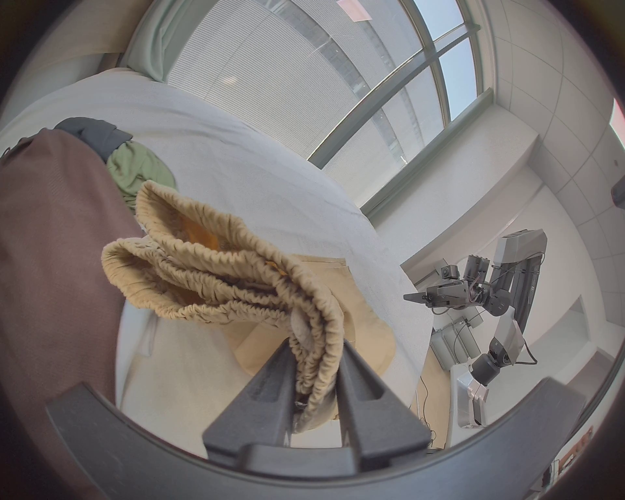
Give me the direct distance from the spot at (295, 199) to the spot at (289, 208). (in inches) Roughly is fine.
That's roughly 3 inches.
Give me the direct distance from the spot at (373, 117) to the spot at (420, 175). (in inches) Roughly is fine.
That's roughly 40 inches.
Give me the direct distance from the spot at (401, 332) to the spot at (336, 239). (in inches) Roughly is fine.
That's roughly 14 inches.
How much distance separates the camera from the spot at (420, 175) (inches)? Roughly is fine.
About 70 inches.
Estimate the camera's range to the spot at (373, 117). (in inches) Roughly is fine.
The camera is 47 inches from the spot at (373, 117).
So how far away from us is the spot at (401, 332) in this picture (inches)? Roughly is fine.
That's 18 inches.
